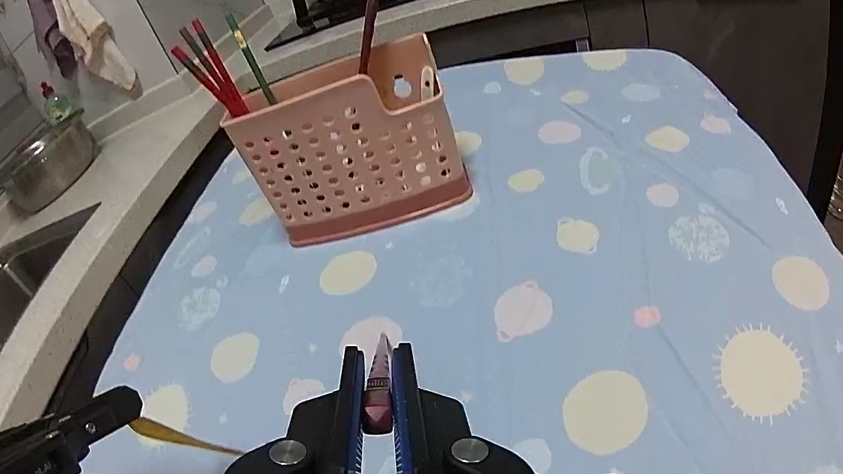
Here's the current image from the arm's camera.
Would cropping away the right half of this picture keep the part of the blue spotted cloth near x=636, y=300 in view?
a: no
b: yes
a: no
Which side edge of the image is the blue spotted cloth near x=636, y=300 not close to, right or left?
a: left
b: right
a: left
